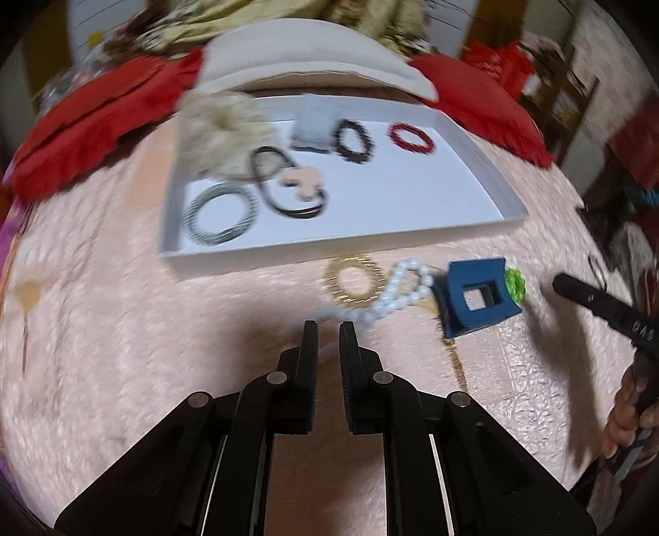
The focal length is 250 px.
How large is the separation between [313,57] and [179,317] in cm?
35.8

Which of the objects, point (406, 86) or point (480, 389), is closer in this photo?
point (480, 389)

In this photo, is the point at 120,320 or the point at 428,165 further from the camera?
the point at 428,165

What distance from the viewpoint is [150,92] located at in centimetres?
20.0

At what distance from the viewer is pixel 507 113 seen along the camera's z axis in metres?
0.328

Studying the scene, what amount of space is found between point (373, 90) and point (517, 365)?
0.450 metres

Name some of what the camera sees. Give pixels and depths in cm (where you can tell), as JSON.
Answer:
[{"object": "white tray", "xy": [474, 153], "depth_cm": 26.3}, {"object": "cream scrunchie", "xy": [223, 124], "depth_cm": 19.5}, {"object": "gold ring", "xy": [356, 283]}, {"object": "pink charm", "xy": [301, 182], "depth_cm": 20.1}, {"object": "pearl string", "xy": [391, 297]}, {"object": "grey hair tie", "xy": [223, 215]}]

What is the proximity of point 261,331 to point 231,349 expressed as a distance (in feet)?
0.071

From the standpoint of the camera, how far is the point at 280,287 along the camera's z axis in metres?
0.165

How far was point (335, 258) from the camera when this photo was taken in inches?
7.07

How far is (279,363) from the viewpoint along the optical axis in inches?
3.62

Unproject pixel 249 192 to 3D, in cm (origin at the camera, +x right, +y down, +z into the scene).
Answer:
(-6.4, -6.5, 19.9)

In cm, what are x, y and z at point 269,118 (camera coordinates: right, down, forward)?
(-6.7, -18.2, 26.0)

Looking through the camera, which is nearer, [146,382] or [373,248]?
[146,382]

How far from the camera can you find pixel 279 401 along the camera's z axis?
72mm

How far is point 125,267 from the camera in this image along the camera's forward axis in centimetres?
15.2

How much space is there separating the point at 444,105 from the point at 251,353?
0.478 m

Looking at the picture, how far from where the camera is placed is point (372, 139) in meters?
0.265
